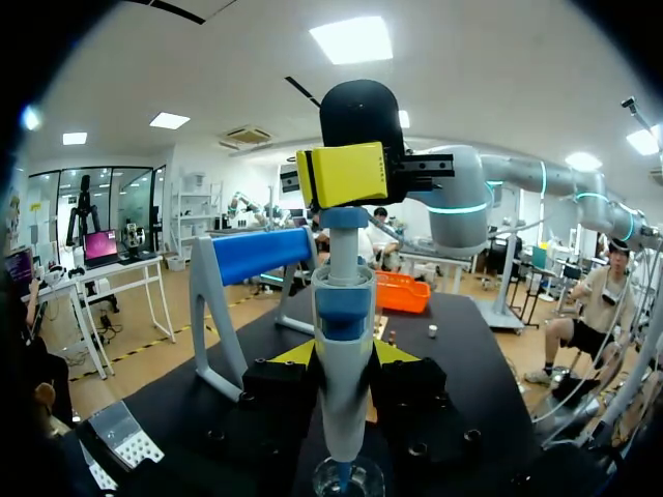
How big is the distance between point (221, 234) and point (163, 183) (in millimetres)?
2559

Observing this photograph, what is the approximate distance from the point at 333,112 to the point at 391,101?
1.93 inches

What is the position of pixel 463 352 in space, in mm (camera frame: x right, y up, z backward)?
(307, -237, -462)

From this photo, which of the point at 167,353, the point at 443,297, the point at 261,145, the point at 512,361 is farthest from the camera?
the point at 261,145

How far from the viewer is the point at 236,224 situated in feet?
11.989

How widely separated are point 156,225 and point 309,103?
14.781 feet

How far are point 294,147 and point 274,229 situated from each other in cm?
227.6

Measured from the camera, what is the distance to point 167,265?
3345mm

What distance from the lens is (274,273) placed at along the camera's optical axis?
285.5 cm

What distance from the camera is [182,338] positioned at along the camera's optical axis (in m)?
1.474

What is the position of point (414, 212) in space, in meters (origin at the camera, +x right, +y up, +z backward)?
(1.779, 1.147, -5.134)

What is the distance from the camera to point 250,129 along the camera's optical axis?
3265mm

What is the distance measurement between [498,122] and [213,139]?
16.704ft

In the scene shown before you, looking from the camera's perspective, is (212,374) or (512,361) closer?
(212,374)

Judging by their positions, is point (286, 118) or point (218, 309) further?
point (286, 118)

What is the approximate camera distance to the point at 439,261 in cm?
185.6

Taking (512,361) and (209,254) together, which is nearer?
(209,254)

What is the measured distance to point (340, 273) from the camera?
92mm

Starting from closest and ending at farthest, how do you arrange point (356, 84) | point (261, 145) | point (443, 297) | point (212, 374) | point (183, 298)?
point (356, 84)
point (212, 374)
point (443, 297)
point (183, 298)
point (261, 145)

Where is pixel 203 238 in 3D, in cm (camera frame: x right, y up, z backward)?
(-17.9, 2.7, -24.3)

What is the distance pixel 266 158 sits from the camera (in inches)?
203.78

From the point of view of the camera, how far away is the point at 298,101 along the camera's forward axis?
2.411m

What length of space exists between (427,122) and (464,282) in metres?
2.973
